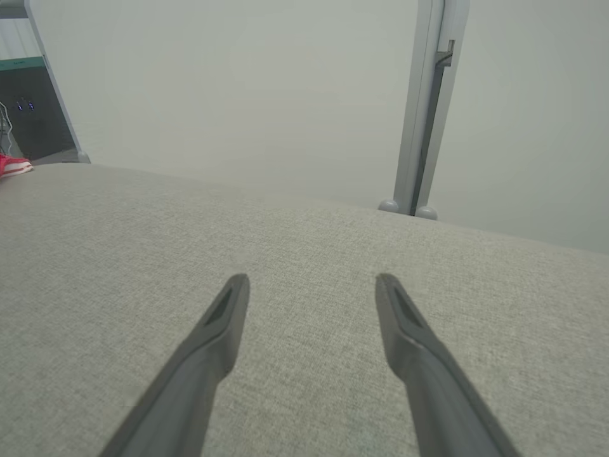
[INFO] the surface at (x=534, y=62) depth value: 0.43 meters
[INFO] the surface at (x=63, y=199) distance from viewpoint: 0.31 meters
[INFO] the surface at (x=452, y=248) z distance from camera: 0.23 meters
